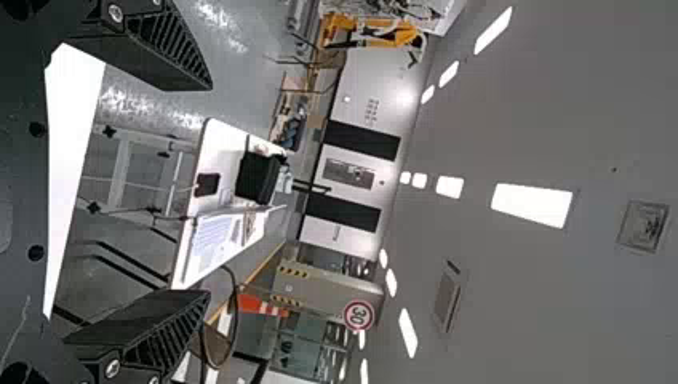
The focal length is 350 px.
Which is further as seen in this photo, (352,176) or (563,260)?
(352,176)

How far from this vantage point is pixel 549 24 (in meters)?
3.429

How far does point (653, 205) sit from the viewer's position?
1.811 meters

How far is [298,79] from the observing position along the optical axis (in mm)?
5279

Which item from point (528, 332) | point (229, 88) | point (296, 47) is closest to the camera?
point (528, 332)

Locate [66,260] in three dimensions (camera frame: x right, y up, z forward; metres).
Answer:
(-1.269, -0.324, 1.590)

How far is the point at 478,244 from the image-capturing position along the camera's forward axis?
3762 mm

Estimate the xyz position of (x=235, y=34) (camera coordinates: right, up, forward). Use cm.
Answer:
(-89.0, 133.6, 294.9)

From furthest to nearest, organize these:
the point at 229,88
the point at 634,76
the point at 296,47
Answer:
1. the point at 296,47
2. the point at 229,88
3. the point at 634,76

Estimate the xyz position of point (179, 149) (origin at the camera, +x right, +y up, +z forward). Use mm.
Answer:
(-569, 145, 1227)

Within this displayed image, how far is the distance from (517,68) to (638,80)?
1.931 metres

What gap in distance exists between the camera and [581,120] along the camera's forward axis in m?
2.584

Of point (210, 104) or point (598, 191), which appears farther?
point (210, 104)

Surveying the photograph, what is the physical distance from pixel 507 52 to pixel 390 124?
5155 millimetres

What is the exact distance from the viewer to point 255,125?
388.7 cm

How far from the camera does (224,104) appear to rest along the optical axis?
3.014 meters

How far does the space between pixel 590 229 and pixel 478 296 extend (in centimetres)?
151.3

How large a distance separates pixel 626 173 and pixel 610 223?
1.016ft

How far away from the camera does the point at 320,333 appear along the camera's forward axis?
9296 mm

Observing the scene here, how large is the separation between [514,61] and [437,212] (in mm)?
2441

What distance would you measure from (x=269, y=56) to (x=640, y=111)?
3353 millimetres

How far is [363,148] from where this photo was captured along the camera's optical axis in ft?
30.947

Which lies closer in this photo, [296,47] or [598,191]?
[598,191]
